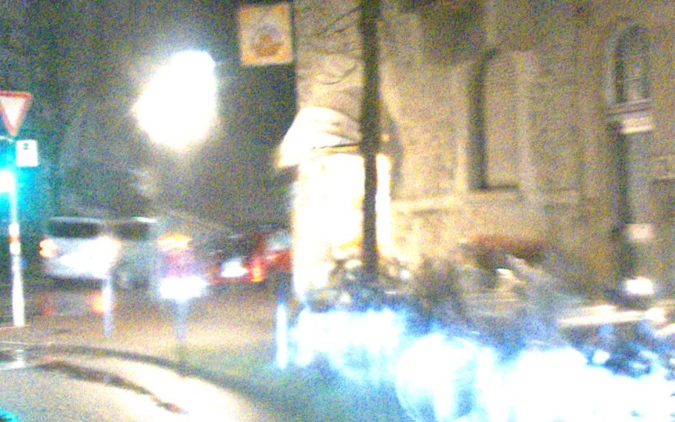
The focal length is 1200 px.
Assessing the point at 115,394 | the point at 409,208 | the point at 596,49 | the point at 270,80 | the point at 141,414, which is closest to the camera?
the point at 141,414

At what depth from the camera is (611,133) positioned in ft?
50.7

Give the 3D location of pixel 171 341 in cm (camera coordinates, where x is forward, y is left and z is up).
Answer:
(1666, 227, -172)

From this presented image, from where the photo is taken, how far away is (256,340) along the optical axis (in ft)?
51.1

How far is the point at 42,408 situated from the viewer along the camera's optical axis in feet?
35.9

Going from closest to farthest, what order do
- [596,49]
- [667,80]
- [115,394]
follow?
[115,394] < [667,80] < [596,49]

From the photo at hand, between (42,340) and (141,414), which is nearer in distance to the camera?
(141,414)

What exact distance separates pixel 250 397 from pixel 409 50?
8.84m

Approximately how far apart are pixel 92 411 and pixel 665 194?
286 inches

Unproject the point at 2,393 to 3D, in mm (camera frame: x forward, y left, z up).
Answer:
(12302, 3358, -1750)

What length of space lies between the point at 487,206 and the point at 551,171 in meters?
1.36

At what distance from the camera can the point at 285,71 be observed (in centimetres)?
2173

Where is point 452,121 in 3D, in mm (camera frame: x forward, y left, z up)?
(18211, -1741, 1298)

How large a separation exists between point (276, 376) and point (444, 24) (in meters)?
7.55

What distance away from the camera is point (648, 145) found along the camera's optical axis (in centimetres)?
1525

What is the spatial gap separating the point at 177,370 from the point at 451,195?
626 cm

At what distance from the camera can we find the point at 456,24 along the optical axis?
58.7ft

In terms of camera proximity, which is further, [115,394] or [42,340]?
[42,340]

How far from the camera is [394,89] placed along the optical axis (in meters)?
19.4

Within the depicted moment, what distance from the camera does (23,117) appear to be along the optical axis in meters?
21.1

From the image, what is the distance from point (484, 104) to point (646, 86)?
11.3ft

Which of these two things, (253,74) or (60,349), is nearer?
(60,349)

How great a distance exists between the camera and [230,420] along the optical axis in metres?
10.1
